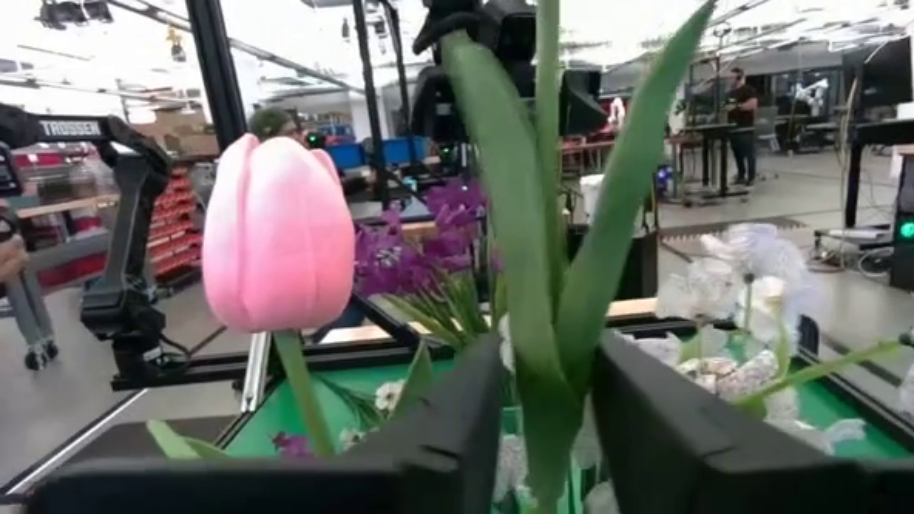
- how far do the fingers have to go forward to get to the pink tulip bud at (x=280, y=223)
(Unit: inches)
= 0.7
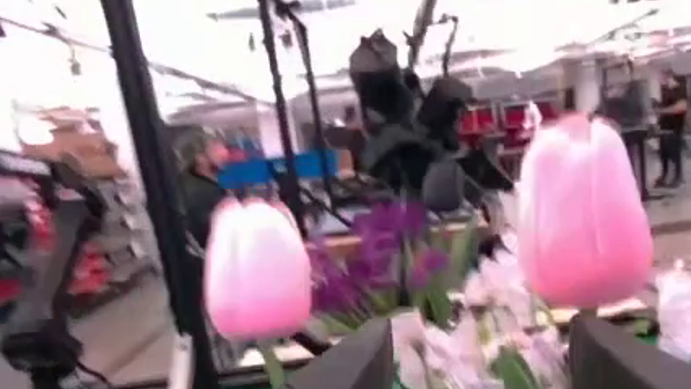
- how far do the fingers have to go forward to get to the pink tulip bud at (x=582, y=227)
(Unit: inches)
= 0.9
